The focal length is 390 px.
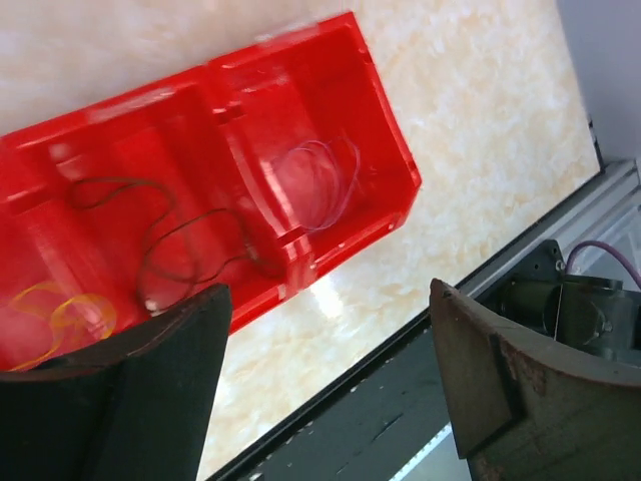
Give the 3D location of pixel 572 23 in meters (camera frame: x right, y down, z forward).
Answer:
(0.323, -0.284, 0.506)

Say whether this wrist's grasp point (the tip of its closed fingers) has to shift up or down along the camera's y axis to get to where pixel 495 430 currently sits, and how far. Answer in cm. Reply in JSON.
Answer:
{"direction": "down", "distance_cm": 2.4}

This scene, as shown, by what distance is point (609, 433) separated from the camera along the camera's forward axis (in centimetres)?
5.4

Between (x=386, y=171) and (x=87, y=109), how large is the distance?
221mm

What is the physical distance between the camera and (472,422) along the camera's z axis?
102 mm

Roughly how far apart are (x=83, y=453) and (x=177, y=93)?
0.709 feet

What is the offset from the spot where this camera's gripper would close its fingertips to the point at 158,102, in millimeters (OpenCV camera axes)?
(-100, -101, 80)

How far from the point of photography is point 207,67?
241 millimetres

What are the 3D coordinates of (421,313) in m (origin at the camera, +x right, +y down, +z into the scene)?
(0.104, 0.079, 0.427)

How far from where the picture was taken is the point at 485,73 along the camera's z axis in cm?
44.7

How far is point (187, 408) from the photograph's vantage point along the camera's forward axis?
0.10 meters

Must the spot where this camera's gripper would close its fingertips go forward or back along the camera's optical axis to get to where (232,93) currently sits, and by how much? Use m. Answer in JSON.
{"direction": "forward", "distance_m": 0.099}

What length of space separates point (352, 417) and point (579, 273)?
1.236 ft

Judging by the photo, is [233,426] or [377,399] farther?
[377,399]

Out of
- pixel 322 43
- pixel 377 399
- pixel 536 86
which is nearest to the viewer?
pixel 322 43

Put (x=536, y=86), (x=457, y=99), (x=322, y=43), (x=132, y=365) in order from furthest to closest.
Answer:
(x=536, y=86)
(x=457, y=99)
(x=322, y=43)
(x=132, y=365)

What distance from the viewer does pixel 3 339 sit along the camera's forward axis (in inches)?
10.49

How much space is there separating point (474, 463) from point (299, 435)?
0.30 meters

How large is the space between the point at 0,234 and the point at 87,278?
0.10m

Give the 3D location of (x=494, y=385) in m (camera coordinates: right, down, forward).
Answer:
(0.038, 0.033, 0.088)

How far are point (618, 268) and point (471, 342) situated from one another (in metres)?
0.62

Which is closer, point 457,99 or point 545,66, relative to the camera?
point 457,99

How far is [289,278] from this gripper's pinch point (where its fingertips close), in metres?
0.15

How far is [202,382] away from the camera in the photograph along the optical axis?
11.6 centimetres

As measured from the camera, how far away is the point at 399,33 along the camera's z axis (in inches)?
15.49

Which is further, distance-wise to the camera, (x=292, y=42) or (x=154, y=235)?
(x=154, y=235)

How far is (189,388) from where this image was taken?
0.11 metres
